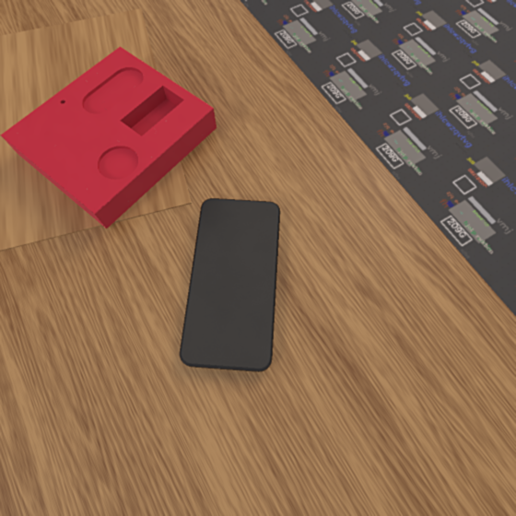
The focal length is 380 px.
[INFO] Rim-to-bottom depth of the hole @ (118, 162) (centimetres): 0.3
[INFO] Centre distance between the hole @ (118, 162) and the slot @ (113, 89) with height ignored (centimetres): 8.2
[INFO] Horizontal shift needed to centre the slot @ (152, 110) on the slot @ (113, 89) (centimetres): 4.6
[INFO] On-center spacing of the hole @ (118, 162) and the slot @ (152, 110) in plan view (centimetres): 6.1
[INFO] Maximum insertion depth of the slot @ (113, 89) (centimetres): 0.3
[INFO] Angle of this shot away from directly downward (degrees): 23
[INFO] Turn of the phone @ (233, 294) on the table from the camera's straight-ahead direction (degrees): 5
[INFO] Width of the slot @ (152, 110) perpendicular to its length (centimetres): 2.8
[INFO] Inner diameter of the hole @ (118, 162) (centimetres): 3.4
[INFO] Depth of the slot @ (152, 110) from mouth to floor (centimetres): 1.6
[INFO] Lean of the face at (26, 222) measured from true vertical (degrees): 90
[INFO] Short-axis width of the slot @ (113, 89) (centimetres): 3.0
